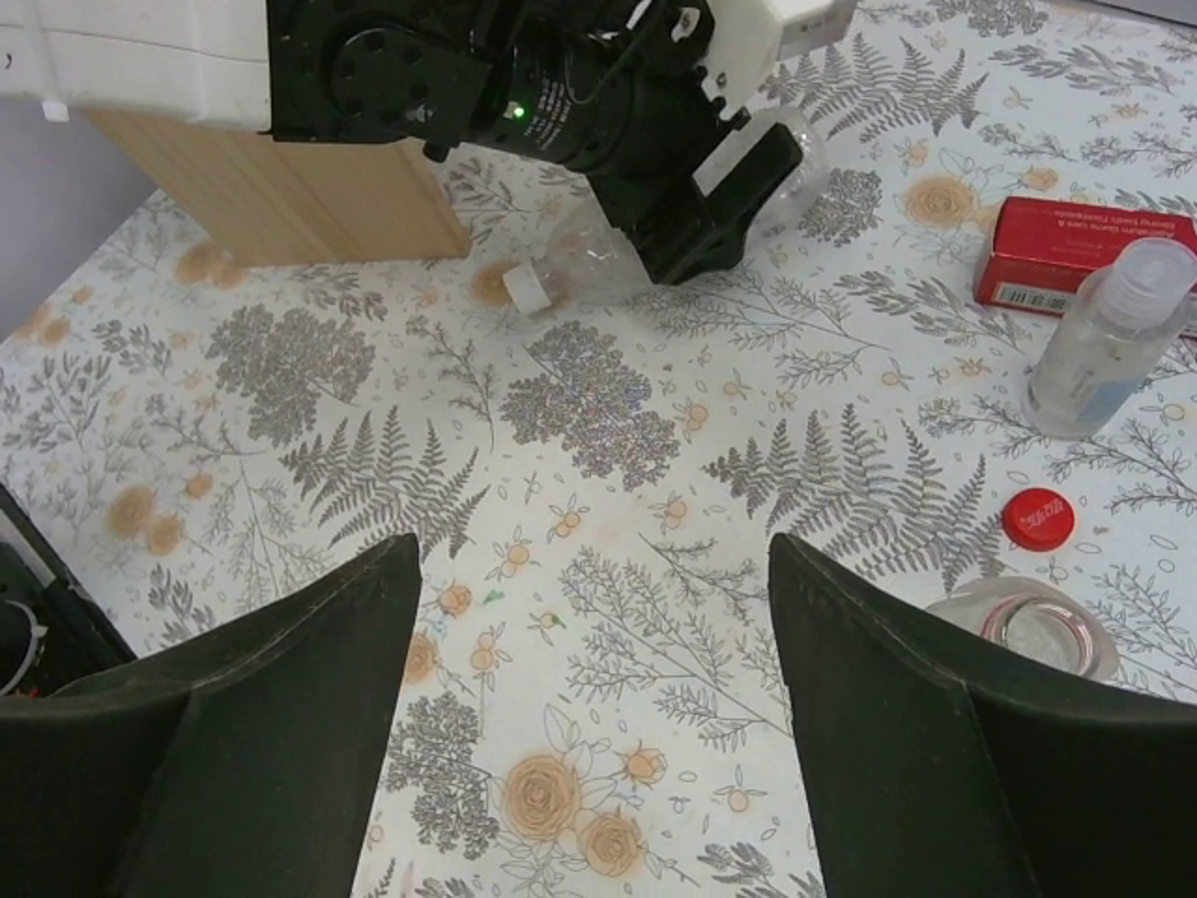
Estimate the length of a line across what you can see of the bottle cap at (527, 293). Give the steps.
Actual size ≈ 3.1 cm
Edge pixels: (514, 267), (536, 311)
Size in pixels = √((536 - 514)² + (311 - 267)²) = 49 px
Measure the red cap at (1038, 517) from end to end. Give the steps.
Actual size ≈ 3.0 cm
Edge pixels: (1038, 489), (1038, 550)
Size in pixels = 550 - 489 = 61 px
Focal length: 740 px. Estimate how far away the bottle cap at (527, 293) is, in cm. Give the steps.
Depth = focal length × actual size / size in pixels = 740 × 3.1 / 49 = 46.8 cm
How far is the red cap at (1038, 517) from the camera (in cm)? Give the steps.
Depth = focal length × actual size / size in pixels = 740 × 3.0 / 61 = 36.4 cm
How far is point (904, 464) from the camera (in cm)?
38.6
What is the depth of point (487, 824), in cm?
36.6
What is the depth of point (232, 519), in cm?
48.4
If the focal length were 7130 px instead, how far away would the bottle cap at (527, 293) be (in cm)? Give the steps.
Depth = focal length × actual size / size in pixels = 7130 × 3.1 / 49 = 451.1 cm
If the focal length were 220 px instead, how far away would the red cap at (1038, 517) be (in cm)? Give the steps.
Depth = focal length × actual size / size in pixels = 220 × 3.0 / 61 = 10.8 cm
